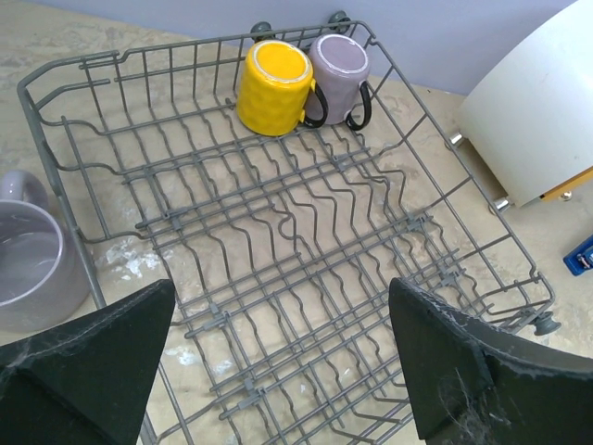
> Is the mauve mug at (x=44, y=283) positioned less than 100 mm from the arm's fingertips? Yes or no?
no
> Please say if the pale mauve-grey cup at (x=338, y=59) is on the left or right of the tool.
right
> How far are the gripper fingertips from the yellow mug at (x=276, y=81)? A rough figure will do.
325 mm
> How far ahead of the fingertips is the pale mauve-grey cup at (x=338, y=59), measured along the gripper's pointing direction? A rough figure will do.
382 mm
